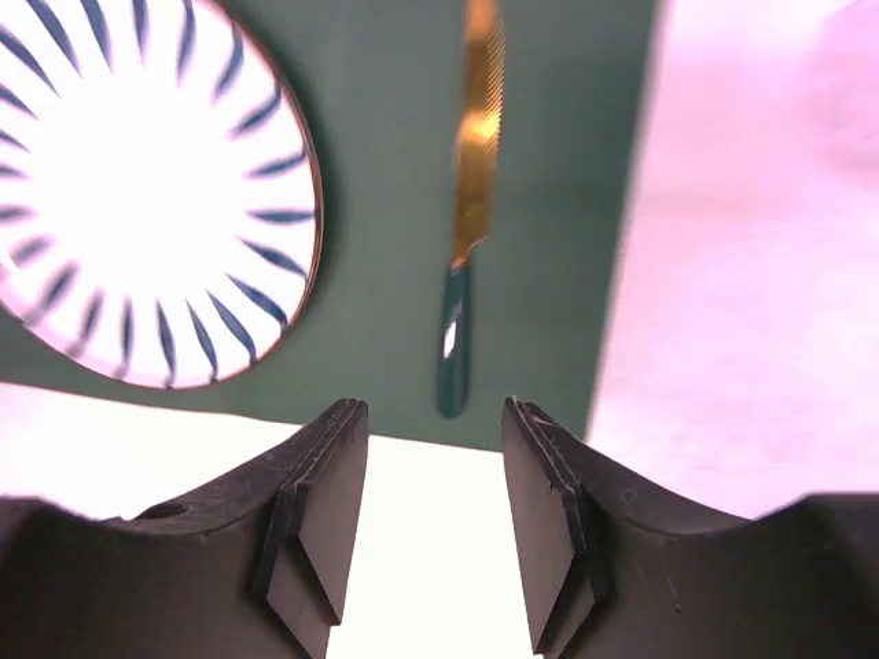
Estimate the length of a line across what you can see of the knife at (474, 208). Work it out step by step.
True span ~ 1.7 cm
Edge pixels: (453, 207), (490, 210)
Span in pixels = sqrt((490 - 453)**2 + (210 - 207)**2) = 37 px
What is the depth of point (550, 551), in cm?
9.1
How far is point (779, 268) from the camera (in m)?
0.238
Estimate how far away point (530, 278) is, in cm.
25.7
